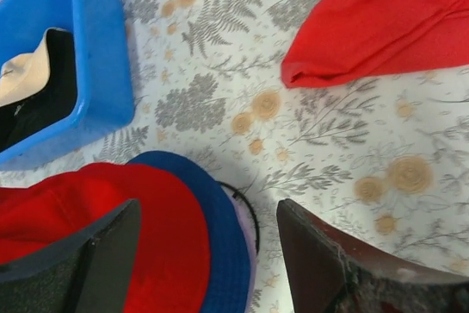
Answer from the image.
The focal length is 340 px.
Question: Suppose a camera move to centre the flat red cloth at <388, 18> is too small. Which side of centre will the flat red cloth at <388, 18> still be on, right or left?
Answer: right

Question: Bucketing x into two bins where bin 0 is the right half, which does the part of the flat red cloth at <388, 18> fall in, column 1 or column 0?
Answer: column 0

